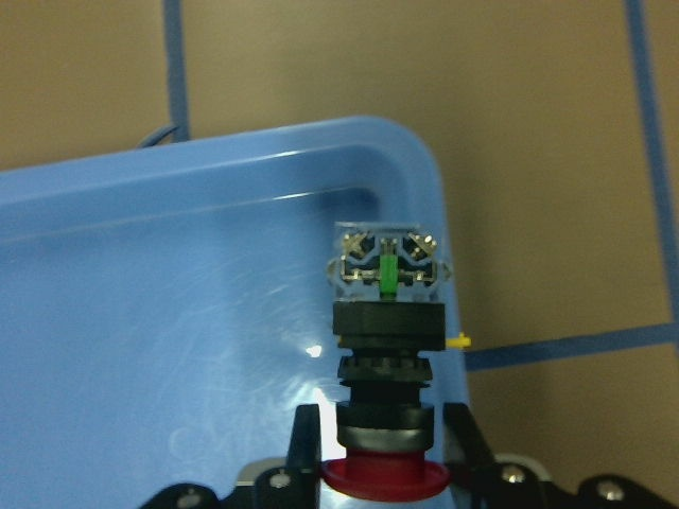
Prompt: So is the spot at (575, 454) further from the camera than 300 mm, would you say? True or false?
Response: false

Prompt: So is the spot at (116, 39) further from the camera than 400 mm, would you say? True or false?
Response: false

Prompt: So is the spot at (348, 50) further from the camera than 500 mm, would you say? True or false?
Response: false

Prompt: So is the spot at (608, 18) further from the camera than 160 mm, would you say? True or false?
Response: true

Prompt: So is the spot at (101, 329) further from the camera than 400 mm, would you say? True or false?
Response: false

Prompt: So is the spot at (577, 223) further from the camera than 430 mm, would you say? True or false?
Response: false

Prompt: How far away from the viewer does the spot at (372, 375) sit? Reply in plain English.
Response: It's about 139 mm away.

